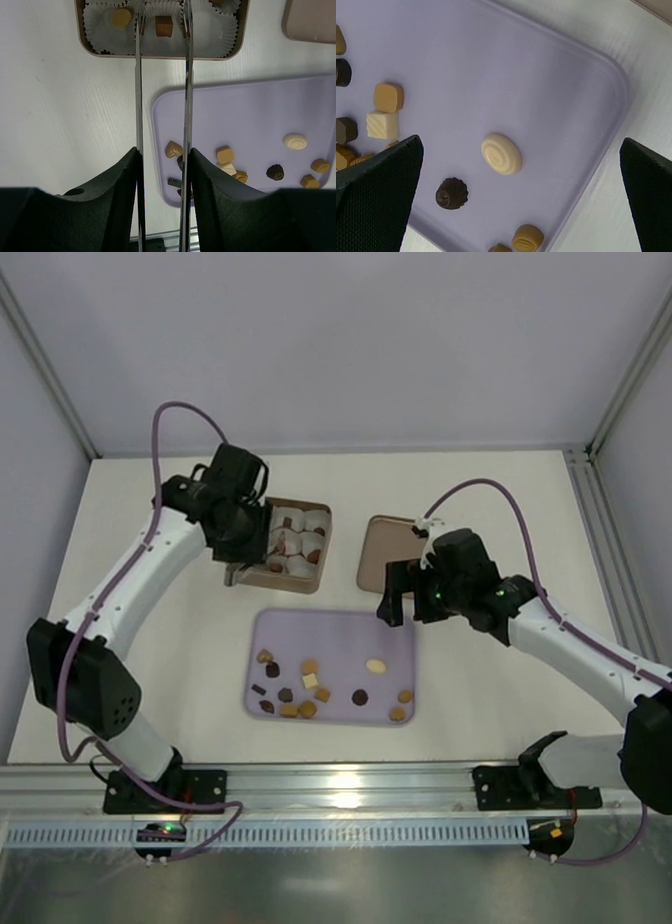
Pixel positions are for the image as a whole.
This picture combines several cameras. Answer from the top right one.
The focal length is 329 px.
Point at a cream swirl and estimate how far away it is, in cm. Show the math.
Location: (501, 154)
Edge pixels: (485, 138), (518, 171)
Apparent size = √((518 - 485)² + (171 - 138)²) = 47 px
Actual size ≈ 3.8 cm
Depth = focal length · actual size / apparent size = 329 · 3.8 / 47 = 26.6 cm
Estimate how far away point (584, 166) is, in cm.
25.5
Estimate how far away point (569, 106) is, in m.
0.25
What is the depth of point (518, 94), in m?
0.27
